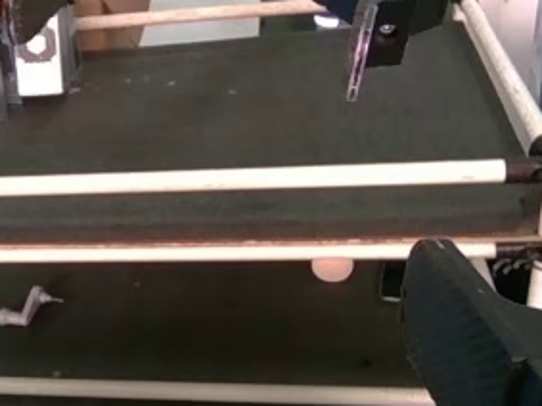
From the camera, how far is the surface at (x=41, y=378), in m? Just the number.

1.345

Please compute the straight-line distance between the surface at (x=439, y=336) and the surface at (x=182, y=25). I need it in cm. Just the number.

175.7

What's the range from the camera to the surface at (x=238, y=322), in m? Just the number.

1.539

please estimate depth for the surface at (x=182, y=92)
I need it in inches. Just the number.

57.8

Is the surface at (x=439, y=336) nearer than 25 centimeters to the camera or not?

Yes.

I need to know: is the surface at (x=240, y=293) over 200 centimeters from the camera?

No.

